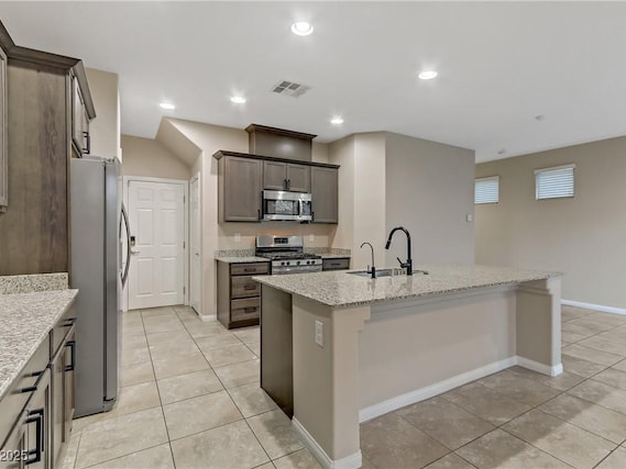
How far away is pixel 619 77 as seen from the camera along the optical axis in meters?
3.18

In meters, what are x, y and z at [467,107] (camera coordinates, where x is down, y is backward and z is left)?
(-1.56, -3.98, -1.88)

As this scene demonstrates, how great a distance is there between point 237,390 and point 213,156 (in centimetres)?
321

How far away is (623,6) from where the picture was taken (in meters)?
2.18

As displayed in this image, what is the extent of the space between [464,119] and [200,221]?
12.8ft

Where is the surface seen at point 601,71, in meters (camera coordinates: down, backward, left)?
(-1.55, -3.08, -2.74)

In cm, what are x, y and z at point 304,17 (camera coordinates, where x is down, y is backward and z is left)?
(-155, -234, 6)

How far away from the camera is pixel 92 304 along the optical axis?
2289 mm

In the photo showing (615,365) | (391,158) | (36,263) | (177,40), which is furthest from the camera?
(391,158)

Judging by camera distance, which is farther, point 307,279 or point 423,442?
point 307,279

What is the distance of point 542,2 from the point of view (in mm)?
2168

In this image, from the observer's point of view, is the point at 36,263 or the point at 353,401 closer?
the point at 353,401

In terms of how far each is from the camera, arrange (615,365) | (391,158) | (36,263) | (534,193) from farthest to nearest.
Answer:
(534,193)
(391,158)
(615,365)
(36,263)

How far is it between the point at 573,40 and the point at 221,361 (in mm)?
4146

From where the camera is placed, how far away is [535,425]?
2.16 metres

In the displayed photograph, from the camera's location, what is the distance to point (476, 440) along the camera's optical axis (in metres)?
2.01

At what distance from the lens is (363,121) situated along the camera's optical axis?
4.51m

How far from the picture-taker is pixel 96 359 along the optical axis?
229 cm

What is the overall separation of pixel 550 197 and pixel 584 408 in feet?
15.1

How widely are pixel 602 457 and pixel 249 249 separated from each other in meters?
4.22

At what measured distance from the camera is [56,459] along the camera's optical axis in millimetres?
1622

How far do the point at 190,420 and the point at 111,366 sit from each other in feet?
2.27

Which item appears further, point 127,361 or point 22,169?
point 127,361
